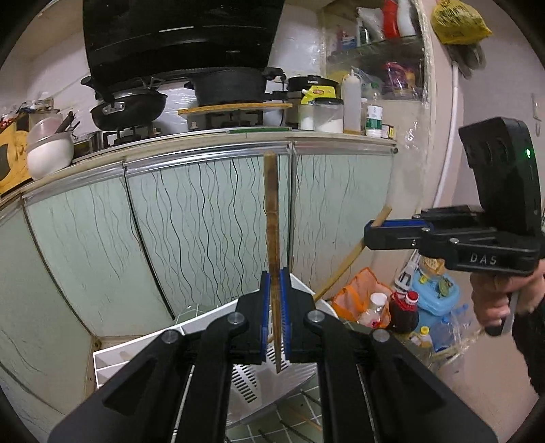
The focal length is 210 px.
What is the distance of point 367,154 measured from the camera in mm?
622

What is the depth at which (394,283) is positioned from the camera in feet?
2.450

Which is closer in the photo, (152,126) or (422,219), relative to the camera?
(422,219)

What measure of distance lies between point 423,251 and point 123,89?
1189 millimetres

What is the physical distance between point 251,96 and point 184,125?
450mm

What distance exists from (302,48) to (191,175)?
3.368 ft

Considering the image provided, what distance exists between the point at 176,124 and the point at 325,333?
1.094 meters

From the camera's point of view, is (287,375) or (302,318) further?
(287,375)

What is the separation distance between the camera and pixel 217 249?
0.603 meters

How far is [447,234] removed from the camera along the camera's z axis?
10.5 centimetres

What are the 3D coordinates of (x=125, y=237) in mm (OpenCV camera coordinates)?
(-414, 28, 481)

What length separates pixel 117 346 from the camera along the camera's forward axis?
0.419 ft

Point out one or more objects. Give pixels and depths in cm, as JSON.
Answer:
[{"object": "blue container", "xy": [435, 300], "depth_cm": 60.6}, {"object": "long brown wooden chopstick", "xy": [272, 211], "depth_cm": 10.6}, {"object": "orange bag", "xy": [358, 296], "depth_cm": 64.8}, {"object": "counter", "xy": [237, 134], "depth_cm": 48.3}]

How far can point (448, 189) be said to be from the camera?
0.574 m

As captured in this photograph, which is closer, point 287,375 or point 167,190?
point 287,375

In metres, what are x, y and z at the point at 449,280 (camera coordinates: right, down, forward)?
(0.749, 0.227, 0.629)

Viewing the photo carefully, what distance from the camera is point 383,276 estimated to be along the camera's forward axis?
84.1cm

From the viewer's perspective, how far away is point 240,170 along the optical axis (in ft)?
1.719
